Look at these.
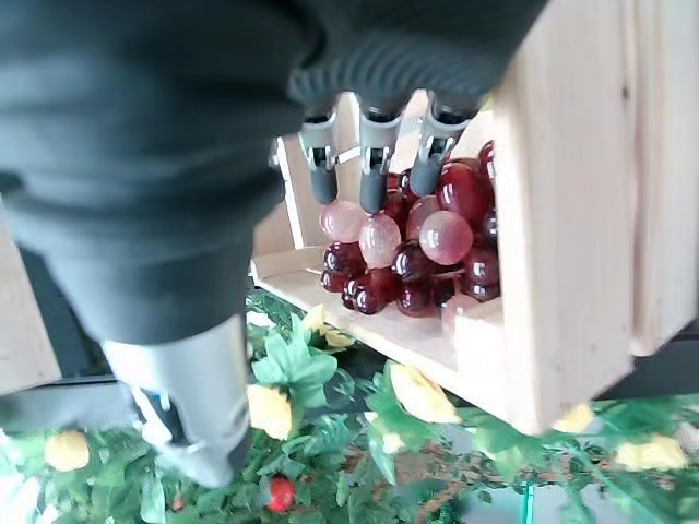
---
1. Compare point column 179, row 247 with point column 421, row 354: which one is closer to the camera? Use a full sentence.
Of point column 179, row 247 and point column 421, row 354, the camera is closer to point column 179, row 247.
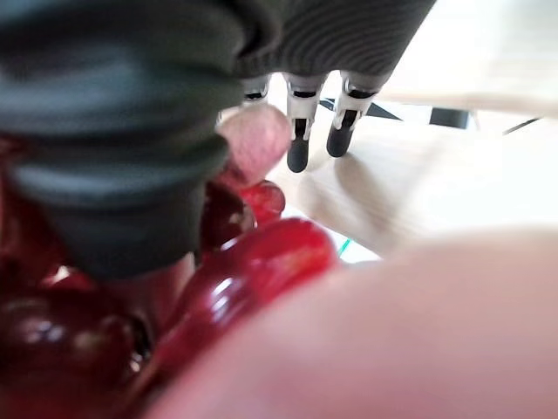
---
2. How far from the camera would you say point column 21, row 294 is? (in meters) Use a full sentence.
Point column 21, row 294 appears at a camera distance of 0.07 m.
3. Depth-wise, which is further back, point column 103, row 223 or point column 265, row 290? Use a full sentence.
Looking at point column 103, row 223 and point column 265, row 290, the one further back is point column 265, row 290.
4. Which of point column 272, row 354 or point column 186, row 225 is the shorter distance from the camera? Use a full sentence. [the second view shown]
Of point column 272, row 354 and point column 186, row 225, the one in front from the camera's view is point column 186, row 225.
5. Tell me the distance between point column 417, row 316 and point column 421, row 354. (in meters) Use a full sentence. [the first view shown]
The distance from point column 417, row 316 to point column 421, row 354 is 0.04 m.
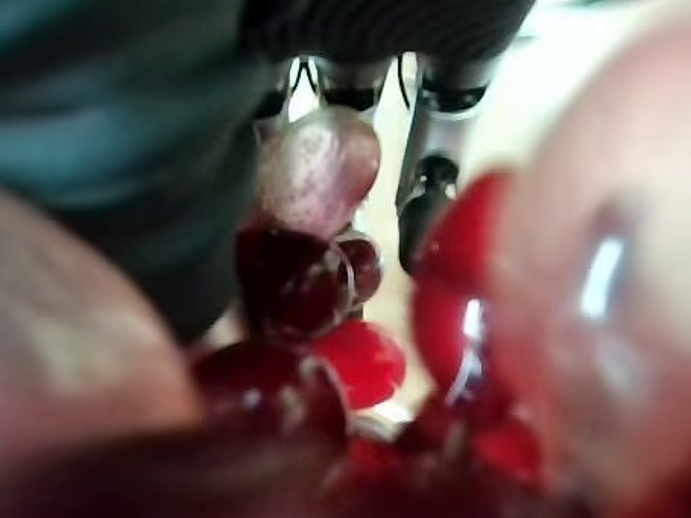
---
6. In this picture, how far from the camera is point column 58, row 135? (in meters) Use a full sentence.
The estimated depth of point column 58, row 135 from the camera is 0.06 m.
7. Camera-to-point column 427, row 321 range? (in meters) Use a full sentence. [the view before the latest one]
The z-distance from the camera to point column 427, row 321 is 0.11 m.
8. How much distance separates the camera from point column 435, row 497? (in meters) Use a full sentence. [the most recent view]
The range from the camera to point column 435, row 497 is 0.07 m.
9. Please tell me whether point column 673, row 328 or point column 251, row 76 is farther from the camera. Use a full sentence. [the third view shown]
Depth comparison of point column 673, row 328 and point column 251, row 76: the farther is point column 673, row 328.
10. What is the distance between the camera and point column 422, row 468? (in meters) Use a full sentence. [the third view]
The z-distance from the camera to point column 422, row 468 is 0.08 m.
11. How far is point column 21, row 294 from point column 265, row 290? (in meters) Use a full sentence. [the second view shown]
Point column 265, row 290 lies at a distance from point column 21, row 294 of about 0.06 m.
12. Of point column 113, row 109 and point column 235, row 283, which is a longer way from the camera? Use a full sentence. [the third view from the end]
In terms of distance to the camera, between point column 113, row 109 and point column 235, row 283 the larger belongs to point column 235, row 283.
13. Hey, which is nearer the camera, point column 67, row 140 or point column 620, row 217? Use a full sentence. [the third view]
Of point column 620, row 217 and point column 67, row 140, the one nearer the lens is point column 67, row 140.
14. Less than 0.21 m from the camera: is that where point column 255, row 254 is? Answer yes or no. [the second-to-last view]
yes
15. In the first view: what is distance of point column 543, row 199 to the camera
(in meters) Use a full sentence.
The camera is separated from point column 543, row 199 by 0.10 m.
